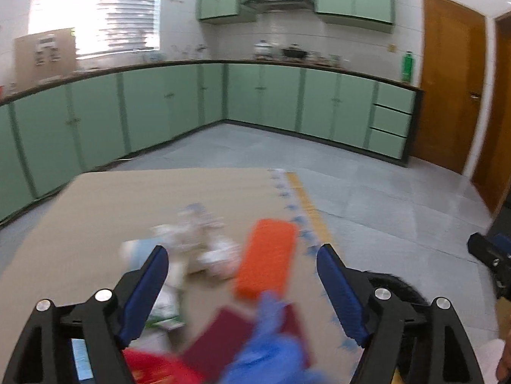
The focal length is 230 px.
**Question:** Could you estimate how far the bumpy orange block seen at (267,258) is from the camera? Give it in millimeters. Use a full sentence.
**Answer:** The bumpy orange block seen at (267,258) sits 273mm from the camera.

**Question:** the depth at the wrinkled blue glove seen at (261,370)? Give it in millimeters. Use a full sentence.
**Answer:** The camera is separated from the wrinkled blue glove seen at (261,370) by 123mm.

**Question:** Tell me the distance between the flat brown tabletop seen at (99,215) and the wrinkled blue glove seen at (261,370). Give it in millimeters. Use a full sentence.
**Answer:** The distance separating the flat brown tabletop seen at (99,215) and the wrinkled blue glove seen at (261,370) is roughly 378mm.

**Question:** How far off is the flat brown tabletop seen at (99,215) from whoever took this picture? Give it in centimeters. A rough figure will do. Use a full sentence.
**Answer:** The depth of the flat brown tabletop seen at (99,215) is 37cm.

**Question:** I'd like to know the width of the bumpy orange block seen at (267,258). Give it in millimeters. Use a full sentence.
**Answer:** Side to side, the width of the bumpy orange block seen at (267,258) is about 62mm.

